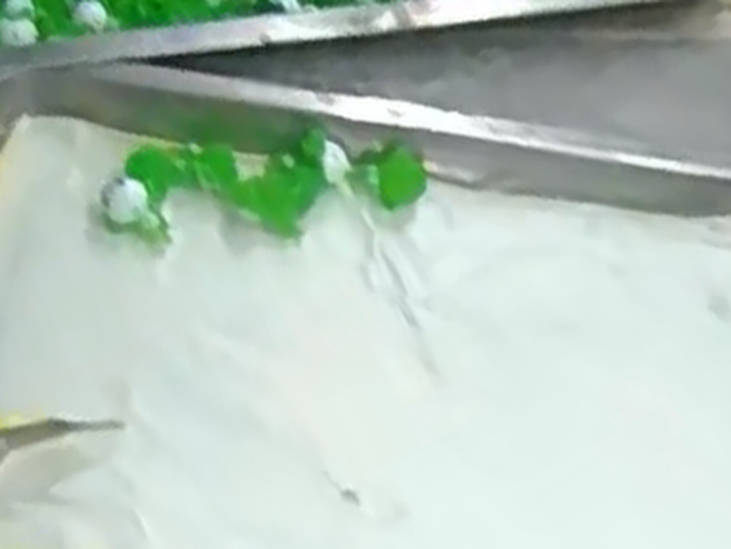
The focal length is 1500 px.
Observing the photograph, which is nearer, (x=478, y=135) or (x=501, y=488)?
(x=501, y=488)

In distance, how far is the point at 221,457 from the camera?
1.405 feet

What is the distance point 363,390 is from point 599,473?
0.072 m

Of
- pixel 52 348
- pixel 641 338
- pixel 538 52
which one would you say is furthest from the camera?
pixel 538 52

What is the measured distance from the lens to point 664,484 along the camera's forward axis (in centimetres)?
45.3

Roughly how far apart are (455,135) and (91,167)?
0.403ft

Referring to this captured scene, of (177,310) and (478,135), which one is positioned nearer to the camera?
(177,310)

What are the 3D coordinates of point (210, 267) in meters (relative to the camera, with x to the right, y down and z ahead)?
(-0.049, -0.002, 0.471)

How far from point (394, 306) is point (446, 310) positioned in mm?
17

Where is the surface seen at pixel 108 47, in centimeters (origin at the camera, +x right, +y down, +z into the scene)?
(-8.9, -7.9, 51.2)

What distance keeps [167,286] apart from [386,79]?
0.131 m

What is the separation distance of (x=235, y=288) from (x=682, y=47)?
0.737 feet

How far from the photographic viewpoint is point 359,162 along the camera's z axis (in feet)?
1.645

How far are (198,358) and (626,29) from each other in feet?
0.776

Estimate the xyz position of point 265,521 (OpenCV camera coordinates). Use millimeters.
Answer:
(-28, 69, 419)

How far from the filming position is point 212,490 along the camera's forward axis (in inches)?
16.56

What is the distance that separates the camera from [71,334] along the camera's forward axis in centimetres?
44.4

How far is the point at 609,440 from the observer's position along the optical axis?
1.516ft

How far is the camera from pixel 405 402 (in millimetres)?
461

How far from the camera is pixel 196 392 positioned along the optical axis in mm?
443

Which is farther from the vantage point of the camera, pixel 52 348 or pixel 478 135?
pixel 478 135

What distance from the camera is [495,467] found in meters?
0.450

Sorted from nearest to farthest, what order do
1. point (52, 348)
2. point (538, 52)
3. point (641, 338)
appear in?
point (52, 348) < point (641, 338) < point (538, 52)
